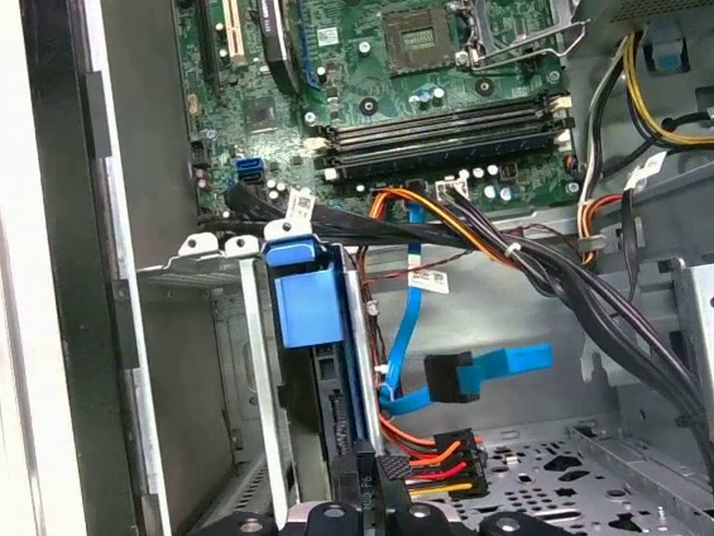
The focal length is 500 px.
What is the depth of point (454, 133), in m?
0.32
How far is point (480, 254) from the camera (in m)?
0.34
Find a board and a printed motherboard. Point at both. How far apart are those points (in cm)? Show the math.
Board: pixel (345, 13), depth ≈ 33.1 cm
Printed motherboard: pixel (343, 89), depth ≈ 32.9 cm
Gap in the image plane ≈ 5.2 cm
Depth gap = 33.1 − 32.9 = 0.2 cm
Total distance = √(gap in the image plane² + depth gap²) = √(5.2² + 0.2²) = 5.2 cm
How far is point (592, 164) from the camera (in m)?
0.31
